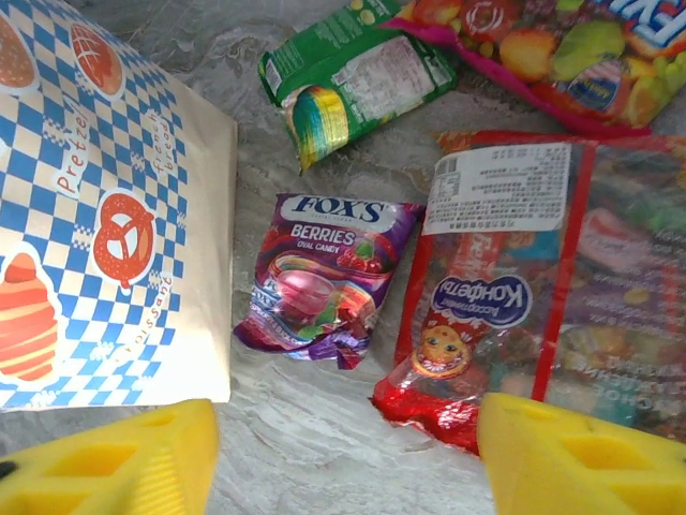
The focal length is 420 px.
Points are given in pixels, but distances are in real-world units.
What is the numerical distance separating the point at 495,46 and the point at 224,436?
0.381 metres

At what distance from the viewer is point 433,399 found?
0.880 ft

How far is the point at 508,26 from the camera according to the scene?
0.957 ft

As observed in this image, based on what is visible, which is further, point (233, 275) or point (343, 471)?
point (233, 275)

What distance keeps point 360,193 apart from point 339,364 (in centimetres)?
14.8

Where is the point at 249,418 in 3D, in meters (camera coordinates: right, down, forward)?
(-0.082, 0.139, 0.360)

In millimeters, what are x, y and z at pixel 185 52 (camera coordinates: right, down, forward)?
(-189, -246, 495)

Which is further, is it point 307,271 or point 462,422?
point 307,271

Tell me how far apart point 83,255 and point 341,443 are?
8.91 inches

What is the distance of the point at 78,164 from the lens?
214mm

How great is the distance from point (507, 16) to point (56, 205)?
1.004 ft

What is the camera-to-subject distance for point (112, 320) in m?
0.234

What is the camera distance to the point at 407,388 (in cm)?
27.5

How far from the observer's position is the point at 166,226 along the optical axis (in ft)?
0.909

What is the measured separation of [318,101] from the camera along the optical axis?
35.3cm

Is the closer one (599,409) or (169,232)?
(599,409)

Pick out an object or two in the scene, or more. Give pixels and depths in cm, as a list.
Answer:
- fruit-print packet [557,54]: 27.8 cm
- table [322,428]: 33.4 cm
- purple packet [317,283]: 31.3 cm
- red packet [504,299]: 25.3 cm
- green packet [355,81]: 35.2 cm

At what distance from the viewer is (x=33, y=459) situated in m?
0.066
